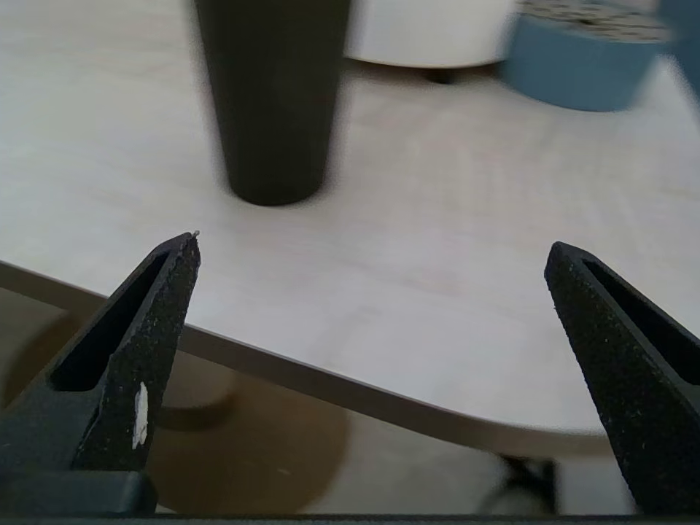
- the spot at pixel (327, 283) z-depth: 22.3 centimetres.
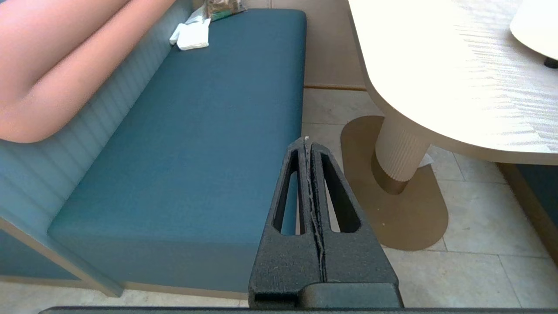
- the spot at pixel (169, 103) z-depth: 84.6 centimetres.
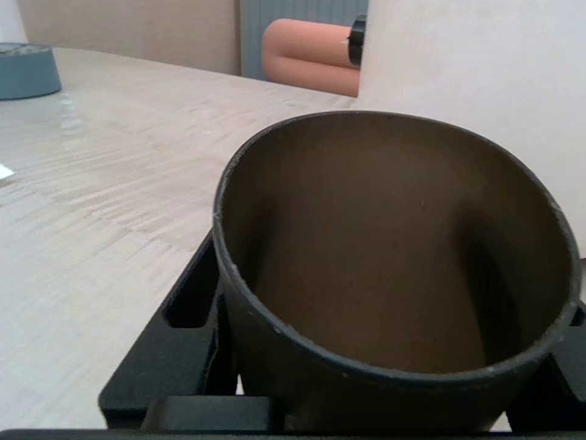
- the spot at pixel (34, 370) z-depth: 19.6 centimetres.
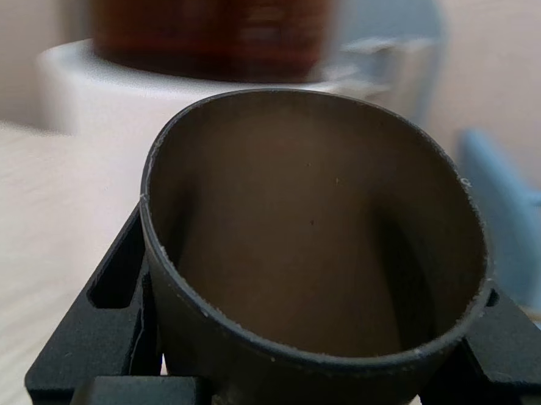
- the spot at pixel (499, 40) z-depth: 121.2 centimetres.
